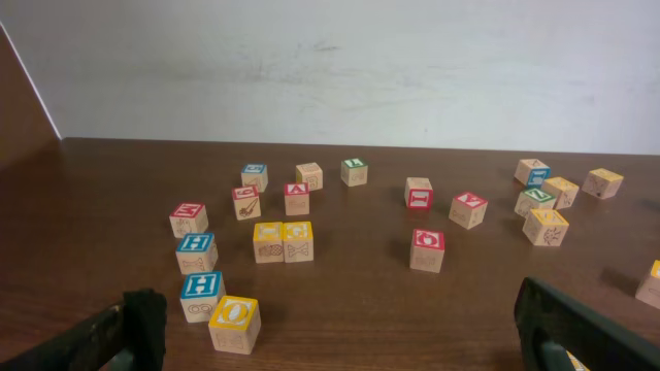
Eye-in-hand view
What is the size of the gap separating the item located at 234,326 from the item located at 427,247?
Around 16.3 centimeters

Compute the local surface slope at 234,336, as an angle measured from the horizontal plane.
Around 90 degrees

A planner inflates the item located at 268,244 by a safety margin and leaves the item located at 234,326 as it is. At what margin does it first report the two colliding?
Around 7.7 centimeters

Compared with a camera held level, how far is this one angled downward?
Around 29 degrees

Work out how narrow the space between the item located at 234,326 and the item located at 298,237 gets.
Around 8.1 centimeters

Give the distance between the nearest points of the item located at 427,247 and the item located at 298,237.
Around 10.2 centimeters

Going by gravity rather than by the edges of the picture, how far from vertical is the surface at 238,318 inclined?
Around 87 degrees

